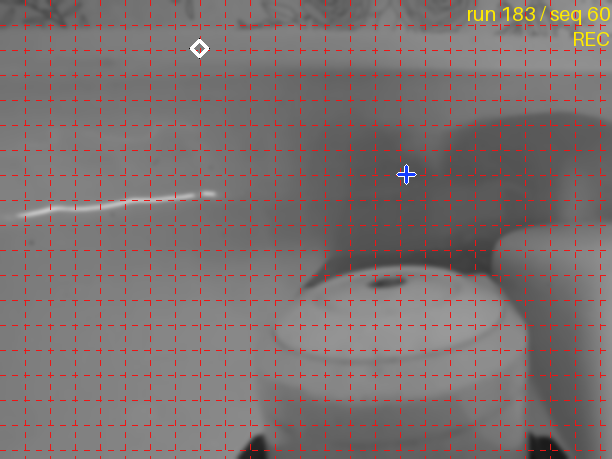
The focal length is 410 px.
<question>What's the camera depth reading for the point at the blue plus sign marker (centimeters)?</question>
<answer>15.3 cm.</answer>
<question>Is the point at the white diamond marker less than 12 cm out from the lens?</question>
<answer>Yep.</answer>
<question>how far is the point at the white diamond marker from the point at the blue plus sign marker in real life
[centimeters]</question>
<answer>9.1 cm.</answer>
